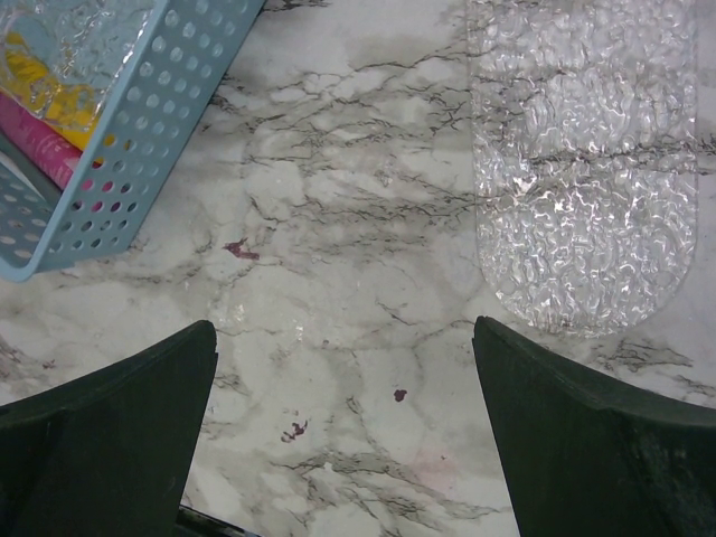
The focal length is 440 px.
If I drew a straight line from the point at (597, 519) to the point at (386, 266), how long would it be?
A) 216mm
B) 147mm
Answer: A)
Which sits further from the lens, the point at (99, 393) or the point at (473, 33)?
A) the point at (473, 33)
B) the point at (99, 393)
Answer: A)
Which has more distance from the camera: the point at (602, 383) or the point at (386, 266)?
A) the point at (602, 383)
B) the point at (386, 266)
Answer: B)
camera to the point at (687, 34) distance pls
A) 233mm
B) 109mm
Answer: A)
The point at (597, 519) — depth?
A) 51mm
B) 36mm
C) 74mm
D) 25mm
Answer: C)
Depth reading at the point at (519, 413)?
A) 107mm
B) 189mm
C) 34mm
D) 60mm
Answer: A)
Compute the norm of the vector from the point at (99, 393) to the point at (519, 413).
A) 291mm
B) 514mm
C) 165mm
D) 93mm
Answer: D)
